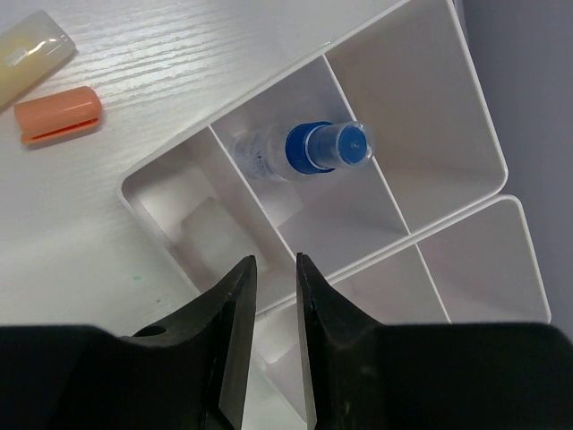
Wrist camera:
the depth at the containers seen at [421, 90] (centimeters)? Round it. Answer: 17 cm.
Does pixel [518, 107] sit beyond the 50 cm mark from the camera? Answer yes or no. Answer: No.
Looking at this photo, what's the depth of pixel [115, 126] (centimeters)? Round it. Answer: 21 cm.
